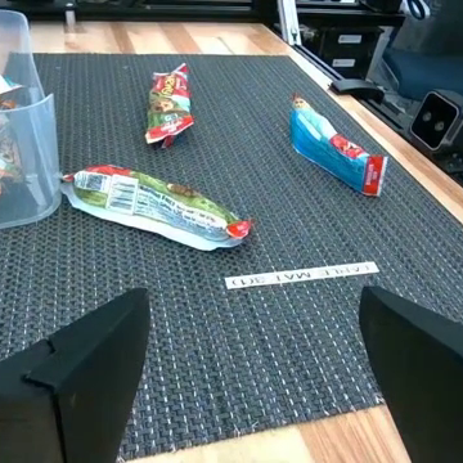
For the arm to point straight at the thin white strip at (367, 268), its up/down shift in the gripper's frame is 60 mm down.
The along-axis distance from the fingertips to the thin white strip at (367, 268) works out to 158 mm.
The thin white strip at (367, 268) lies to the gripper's right.
